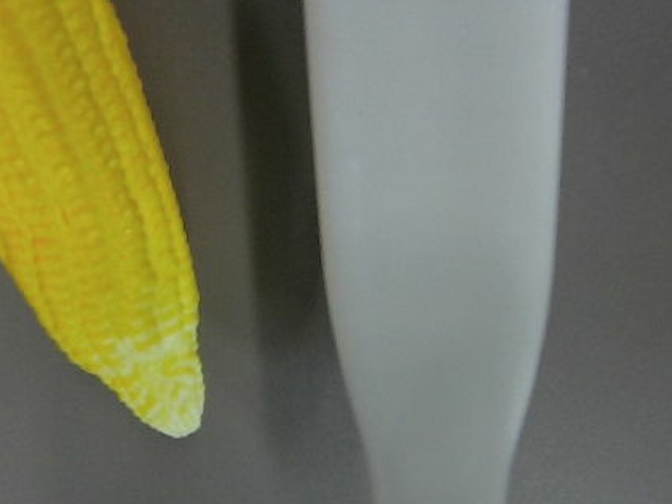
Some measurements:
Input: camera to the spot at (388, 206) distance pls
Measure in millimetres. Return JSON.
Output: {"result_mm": 124}
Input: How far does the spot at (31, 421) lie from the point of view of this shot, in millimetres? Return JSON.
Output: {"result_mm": 245}
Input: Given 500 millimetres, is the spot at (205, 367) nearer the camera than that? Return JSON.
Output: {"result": true}
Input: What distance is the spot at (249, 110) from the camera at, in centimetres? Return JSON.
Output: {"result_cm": 20.2}
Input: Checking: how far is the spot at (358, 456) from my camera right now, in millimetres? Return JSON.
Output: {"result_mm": 244}
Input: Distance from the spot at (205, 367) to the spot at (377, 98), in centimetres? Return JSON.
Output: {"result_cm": 13.7}
